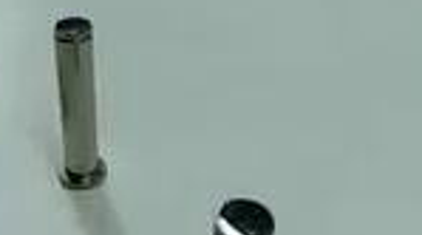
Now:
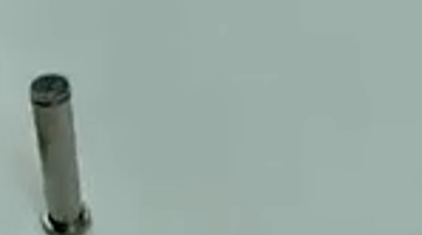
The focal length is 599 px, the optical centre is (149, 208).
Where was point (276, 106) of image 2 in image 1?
[293, 87]
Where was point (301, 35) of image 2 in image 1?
[319, 30]
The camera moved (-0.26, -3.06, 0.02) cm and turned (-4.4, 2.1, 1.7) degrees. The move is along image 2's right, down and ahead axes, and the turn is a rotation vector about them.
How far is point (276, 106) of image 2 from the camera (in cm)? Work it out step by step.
Match in image 1: (293, 87)
Lens distortion: small
With the camera's turn undone = (293, 87) rotated by (4.4, -2.1, -1.7) degrees = (268, 35)
Disparity in y = 35 - 106 = -71 px
Pixels from centre = 35 - 208 = -173 px
Depth = (focal length * move down - pixels from centre * move ahead) / disparity = (599 * (-3.06) - (-173) * 0.02) / (-71) = (-1832.94 - (-3.46)) / (-71) = -1829.48 / (-71) = 25.8 cm
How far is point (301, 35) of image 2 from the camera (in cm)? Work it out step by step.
Match in image 1: (319, 30)
Lens distortion: too large to triangulate
Depth by eye ~ 29.5 cm
